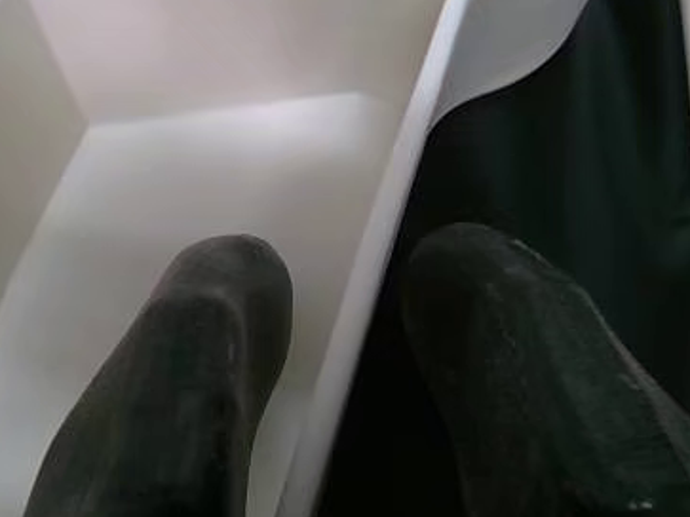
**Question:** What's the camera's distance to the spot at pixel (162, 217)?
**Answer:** Maybe 12.5 centimeters.

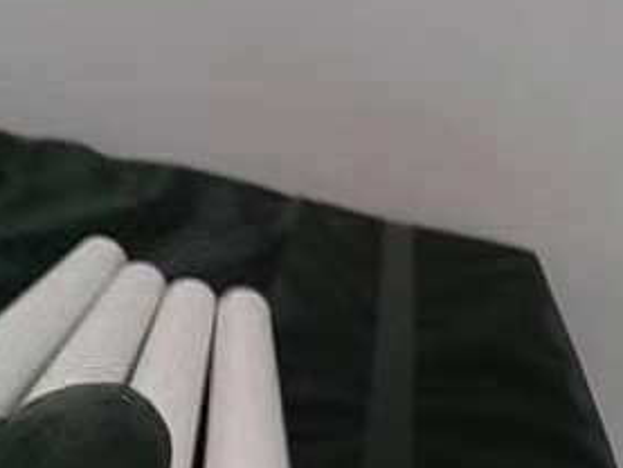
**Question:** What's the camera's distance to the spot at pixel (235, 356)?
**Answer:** Maybe 32.7 centimeters.

